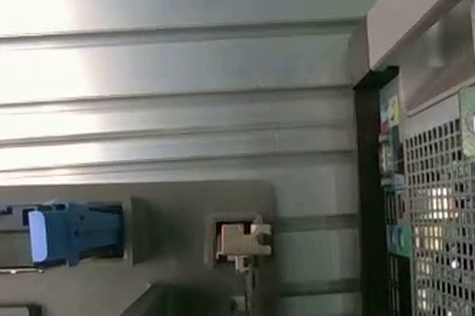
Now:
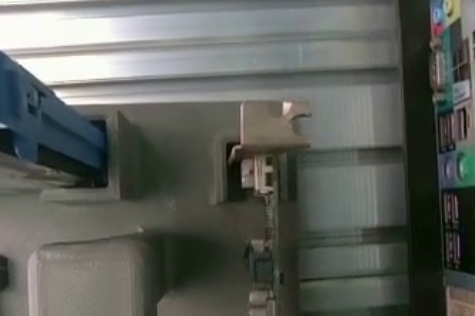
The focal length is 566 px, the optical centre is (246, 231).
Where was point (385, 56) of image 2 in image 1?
[345, 141]
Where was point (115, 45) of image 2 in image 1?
[124, 133]
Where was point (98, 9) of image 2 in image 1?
[109, 104]
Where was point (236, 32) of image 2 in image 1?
[225, 122]
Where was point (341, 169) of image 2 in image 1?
[310, 233]
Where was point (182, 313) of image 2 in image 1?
out of view
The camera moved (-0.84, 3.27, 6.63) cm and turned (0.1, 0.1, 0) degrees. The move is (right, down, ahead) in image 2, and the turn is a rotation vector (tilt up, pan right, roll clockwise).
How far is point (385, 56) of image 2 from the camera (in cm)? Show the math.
Match in image 1: (345, 141)
Lens distortion: small
Corrected for the turn = (345, 141) rotated by (-0.1, -0.1, 0) degrees = (344, 142)
Shift in y = 142 - 56 = 86 px
Pixels from centre = 142 - 231 = -89 px
Depth = (focal length * move down - pixels from centre * move ahead) / shift = (566 * 3.27 - (-89) * 6.63) / 86 = (1850.82 - (-590.07)) / 86 = 2440.89 / 86 = 28.4 cm
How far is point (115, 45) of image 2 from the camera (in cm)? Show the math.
Match in image 1: (124, 133)
Lens distortion: small
Corrected for the turn = (124, 133) rotated by (-0.1, -0.1, 0) degrees = (123, 134)
Shift in y = 134 - 45 = 89 px
Pixels from centre = 134 - 231 = -97 px
Depth = (focal length * move down - pixels from centre * move ahead) / shift = (566 * 3.27 - (-97) * 6.63) / 89 = (1850.82 - (-643.11)) / 89 = 2493.93 / 89 = 28.0 cm
